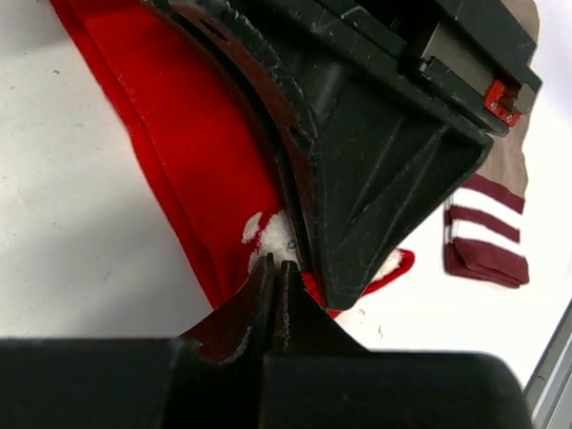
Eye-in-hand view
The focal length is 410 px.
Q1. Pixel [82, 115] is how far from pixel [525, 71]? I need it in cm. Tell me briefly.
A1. A string stretched from pixel [525, 71] to pixel [82, 115] would measure 12.9 cm.

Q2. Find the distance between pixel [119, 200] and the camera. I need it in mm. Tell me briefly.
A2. Measured from the camera, pixel [119, 200] is 133 mm away.

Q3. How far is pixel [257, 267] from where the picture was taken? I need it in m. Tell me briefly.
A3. From the viewpoint of this photo, pixel [257, 267] is 0.134 m away.

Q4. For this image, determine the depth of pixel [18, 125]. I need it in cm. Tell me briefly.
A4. Pixel [18, 125] has a depth from the camera of 12.0 cm.

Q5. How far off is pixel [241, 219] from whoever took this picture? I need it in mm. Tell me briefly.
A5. The range from the camera to pixel [241, 219] is 148 mm.

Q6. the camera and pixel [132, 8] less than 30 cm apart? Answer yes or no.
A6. yes

